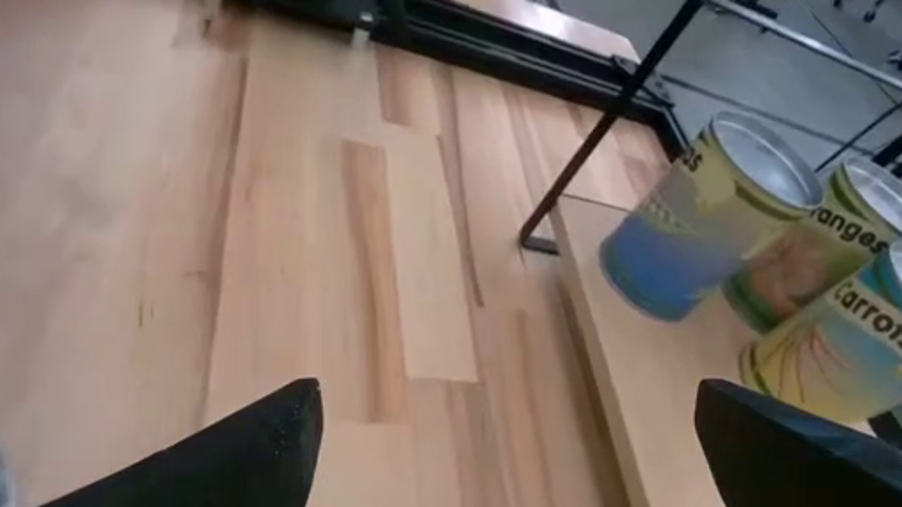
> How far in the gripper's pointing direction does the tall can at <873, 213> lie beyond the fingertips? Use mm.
200 millimeters or so.
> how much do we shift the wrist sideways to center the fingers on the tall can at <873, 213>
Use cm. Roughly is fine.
21 centimeters to the right.
